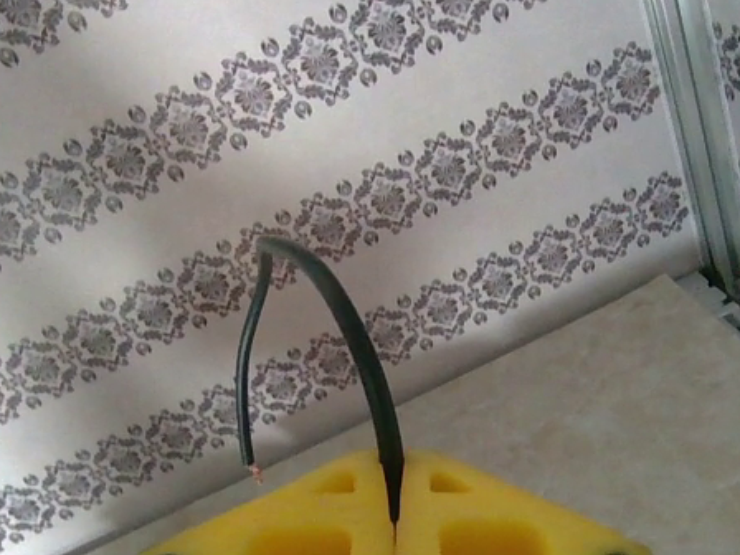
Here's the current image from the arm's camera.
### What's the z-distance of pixel <735, 159> from the camera?
The camera is 56.4 cm from pixel <735, 159>.

### How far does pixel <390, 276> lie from the point of view of this shot?
About 61.9 cm.

### Pixel <456, 174> is how far from pixel <192, 151>?
22.9 cm or so.

### I need to know which of pixel <654, 68> and pixel <575, 524> is farther from the camera.
Pixel <654, 68>, by depth.

